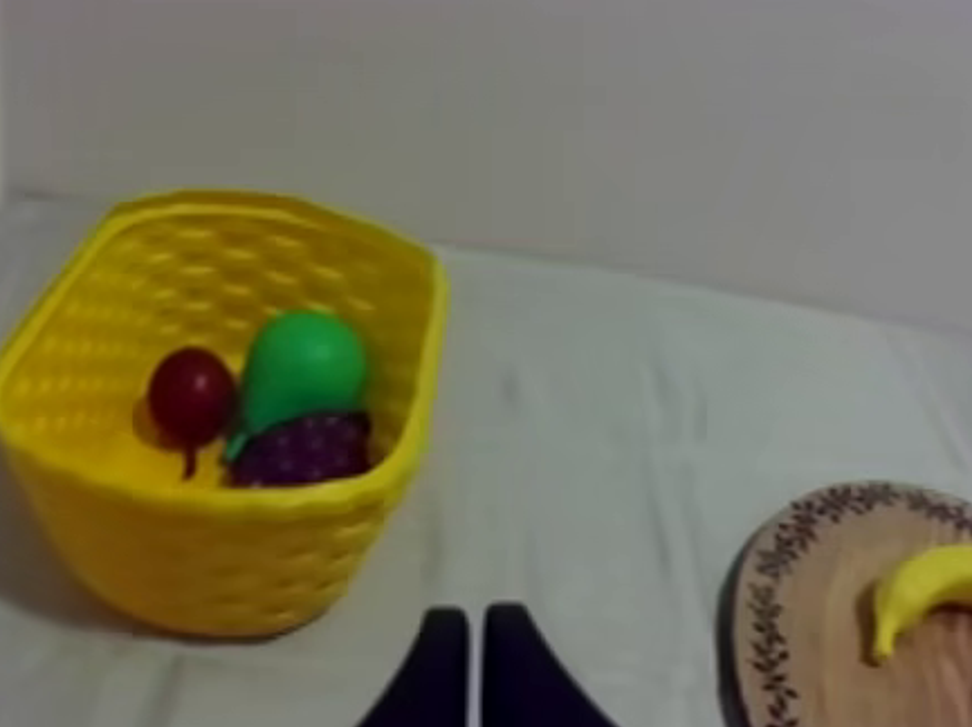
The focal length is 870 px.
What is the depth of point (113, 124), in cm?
61.0
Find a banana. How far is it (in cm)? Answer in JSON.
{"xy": [959, 586], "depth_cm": 41.9}
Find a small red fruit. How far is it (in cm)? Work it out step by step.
Location: (194, 396)
Opposite edges: (152, 377), (224, 434)
Size in pixels = sqrt((224 - 152)^2 + (434 - 377)^2) = 92 px
Physical size ≈ 4.8 cm
Distance = focal length * physical size / size in pixels = 870 * 4.8 / 92 = 45.4 cm
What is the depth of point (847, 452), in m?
0.538
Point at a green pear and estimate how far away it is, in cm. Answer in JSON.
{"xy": [301, 369], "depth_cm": 43.1}
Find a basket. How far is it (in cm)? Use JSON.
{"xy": [232, 548], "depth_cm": 30.7}
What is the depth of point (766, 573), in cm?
42.9
